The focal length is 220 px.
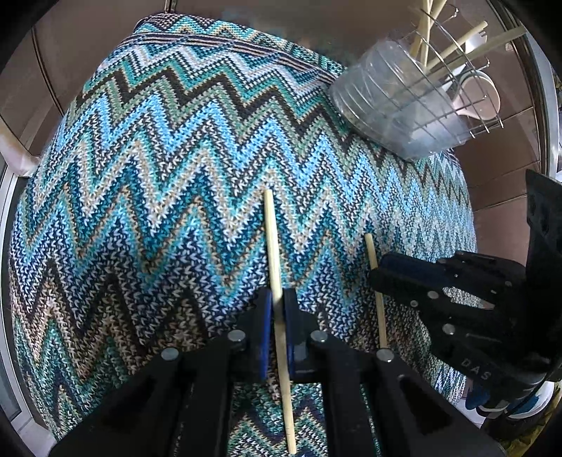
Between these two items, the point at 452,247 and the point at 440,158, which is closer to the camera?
the point at 452,247

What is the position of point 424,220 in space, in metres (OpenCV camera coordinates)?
(0.164, -0.018, 0.201)

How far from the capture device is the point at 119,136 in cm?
9.6

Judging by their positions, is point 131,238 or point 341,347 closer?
point 341,347

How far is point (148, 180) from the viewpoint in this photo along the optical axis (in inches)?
3.99

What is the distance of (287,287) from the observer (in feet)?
0.408

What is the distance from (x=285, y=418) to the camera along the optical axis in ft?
0.346

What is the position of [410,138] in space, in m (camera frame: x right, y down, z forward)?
(0.129, -0.096, 0.167)

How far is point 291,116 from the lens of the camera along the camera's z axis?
5.86 inches

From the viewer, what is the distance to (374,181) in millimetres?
173

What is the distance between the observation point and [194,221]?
109mm

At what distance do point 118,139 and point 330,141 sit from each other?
0.511ft

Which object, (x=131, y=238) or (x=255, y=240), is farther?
(x=255, y=240)

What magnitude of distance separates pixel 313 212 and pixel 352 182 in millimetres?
50

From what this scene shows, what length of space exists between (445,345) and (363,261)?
3.56 inches

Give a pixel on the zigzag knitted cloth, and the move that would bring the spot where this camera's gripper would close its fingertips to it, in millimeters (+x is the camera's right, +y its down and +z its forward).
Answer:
(197,183), offset (-45, -65, -18)

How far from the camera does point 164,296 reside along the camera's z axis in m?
0.096

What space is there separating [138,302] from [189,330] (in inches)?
1.21
